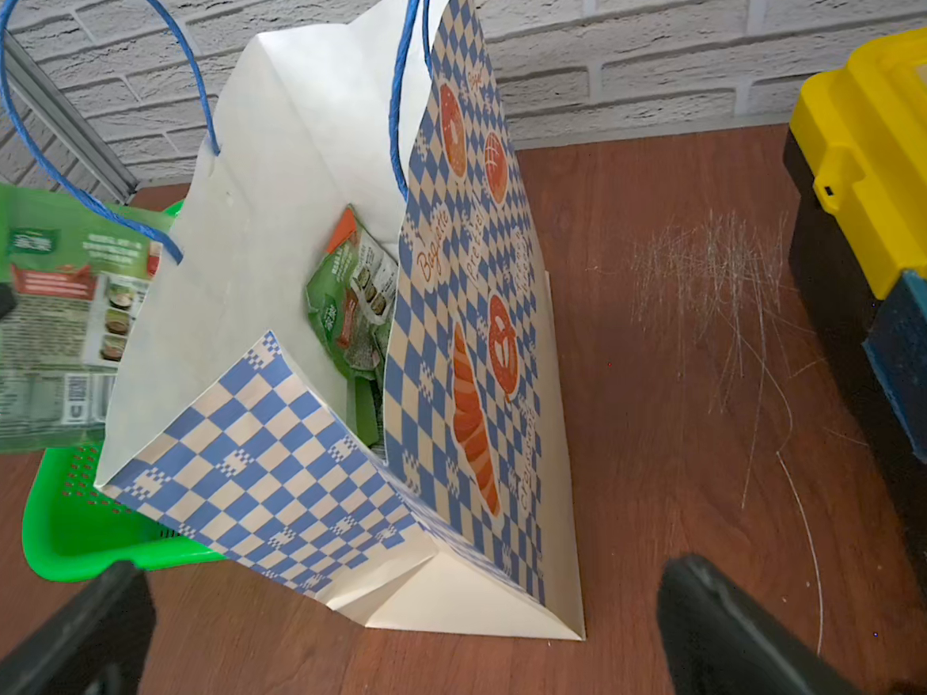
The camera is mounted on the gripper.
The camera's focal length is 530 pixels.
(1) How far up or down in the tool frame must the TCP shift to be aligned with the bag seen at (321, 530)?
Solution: Down 8.8 cm
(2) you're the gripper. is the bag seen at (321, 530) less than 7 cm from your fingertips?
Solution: No
